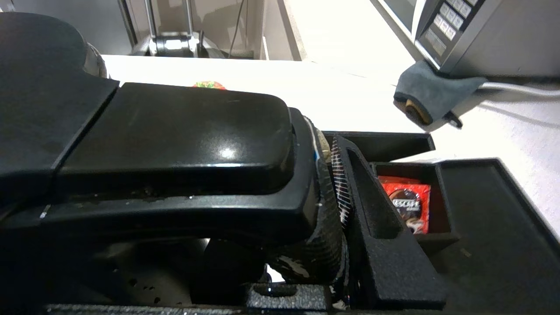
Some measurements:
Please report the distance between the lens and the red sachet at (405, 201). roughly 0.324m
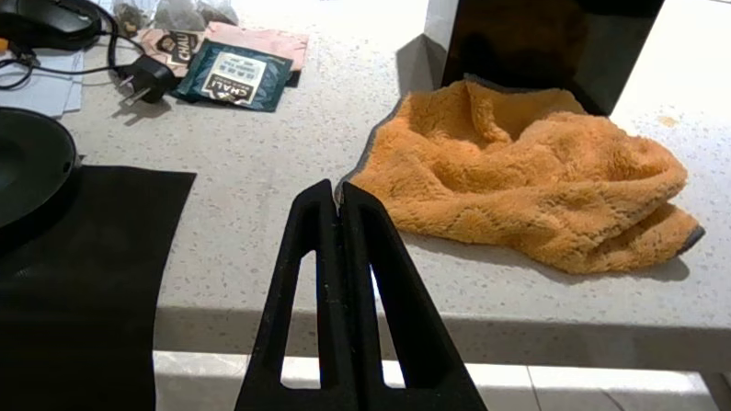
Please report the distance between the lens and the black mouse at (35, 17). roughly 0.477m
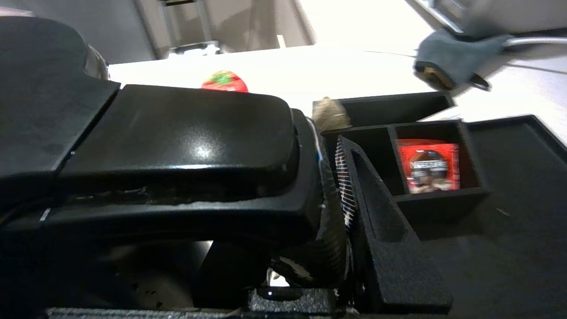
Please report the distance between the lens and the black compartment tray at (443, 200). roughly 0.292m
